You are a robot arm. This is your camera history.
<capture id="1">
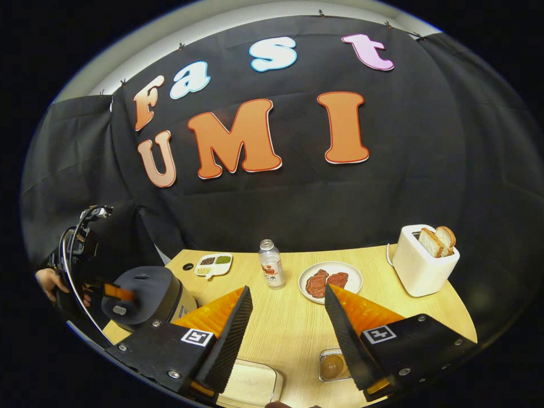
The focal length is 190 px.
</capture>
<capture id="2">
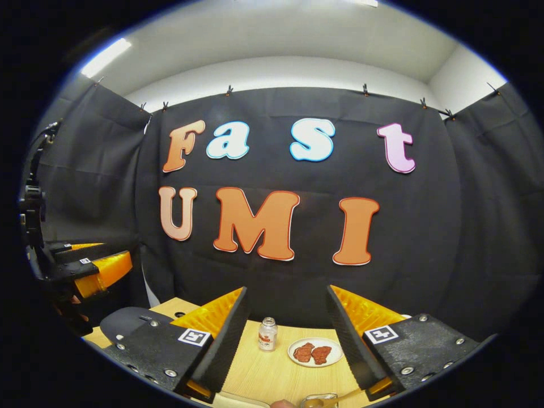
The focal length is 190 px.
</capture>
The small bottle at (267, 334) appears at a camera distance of 42.3 cm.
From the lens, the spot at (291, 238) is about 67.2 cm away.
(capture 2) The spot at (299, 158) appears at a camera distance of 69.5 cm.
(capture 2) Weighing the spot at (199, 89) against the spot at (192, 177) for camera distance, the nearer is the spot at (192, 177).
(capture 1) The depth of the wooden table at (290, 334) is 34.0 cm.
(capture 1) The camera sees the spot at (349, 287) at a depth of 45.5 cm.
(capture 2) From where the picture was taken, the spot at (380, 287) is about 57.1 cm away.
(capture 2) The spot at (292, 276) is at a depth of 66.2 cm.
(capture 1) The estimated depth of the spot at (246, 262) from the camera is 71.0 cm.
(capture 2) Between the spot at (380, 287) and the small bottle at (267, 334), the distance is 49.6 cm.
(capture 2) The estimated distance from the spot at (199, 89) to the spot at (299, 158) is 112.8 cm.
